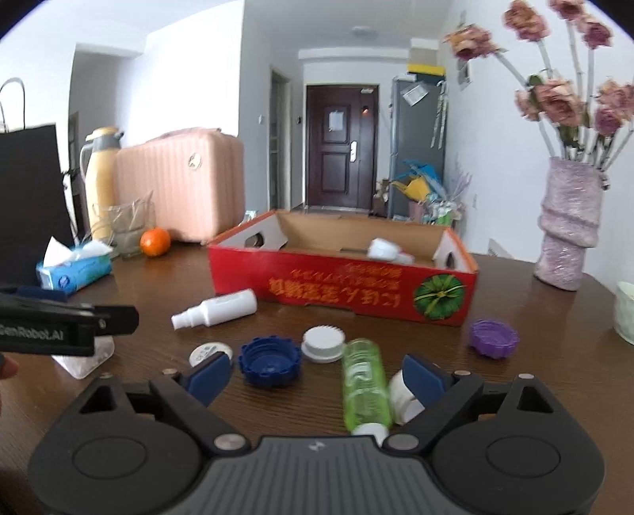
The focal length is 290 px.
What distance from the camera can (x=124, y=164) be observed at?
519 mm

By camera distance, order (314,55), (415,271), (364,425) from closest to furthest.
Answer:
(364,425) < (415,271) < (314,55)

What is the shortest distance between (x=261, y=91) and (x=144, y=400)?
11.576 feet

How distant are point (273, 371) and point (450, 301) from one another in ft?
0.672

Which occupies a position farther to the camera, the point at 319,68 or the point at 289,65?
the point at 319,68

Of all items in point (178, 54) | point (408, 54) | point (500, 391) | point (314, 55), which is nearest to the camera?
point (500, 391)

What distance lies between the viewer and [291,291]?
35.3cm

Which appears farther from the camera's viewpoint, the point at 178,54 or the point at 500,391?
the point at 178,54

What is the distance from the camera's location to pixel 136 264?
0.493m

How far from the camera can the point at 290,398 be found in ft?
0.736

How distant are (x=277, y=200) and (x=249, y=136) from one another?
1.306m

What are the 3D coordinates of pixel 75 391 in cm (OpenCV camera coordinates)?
(-23.0, 10.0, 19.6)

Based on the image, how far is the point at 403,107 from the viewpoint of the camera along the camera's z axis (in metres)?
2.470

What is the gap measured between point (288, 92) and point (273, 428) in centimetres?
439.9

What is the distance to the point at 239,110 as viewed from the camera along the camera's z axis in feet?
7.928

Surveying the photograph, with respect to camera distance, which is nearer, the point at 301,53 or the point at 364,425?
the point at 364,425

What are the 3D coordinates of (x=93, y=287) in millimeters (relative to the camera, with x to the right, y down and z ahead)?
(-384, 2, 398)

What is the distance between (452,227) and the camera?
6.197 ft

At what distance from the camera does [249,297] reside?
1.073 ft

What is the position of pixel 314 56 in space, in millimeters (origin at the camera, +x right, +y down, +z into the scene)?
(-52, -3536, 3518)

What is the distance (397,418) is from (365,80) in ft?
16.043

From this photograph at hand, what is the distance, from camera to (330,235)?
0.546 m

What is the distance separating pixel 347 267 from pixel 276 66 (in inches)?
151.44
